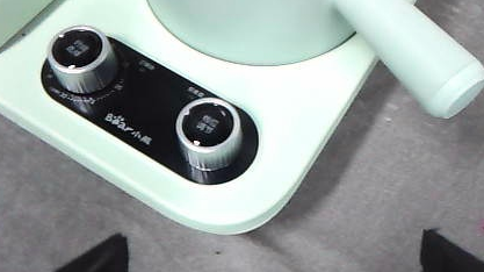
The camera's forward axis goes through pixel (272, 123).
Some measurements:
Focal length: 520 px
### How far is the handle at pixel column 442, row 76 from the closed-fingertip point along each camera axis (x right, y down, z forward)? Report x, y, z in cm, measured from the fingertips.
(7.4, -5.1, 10.7)

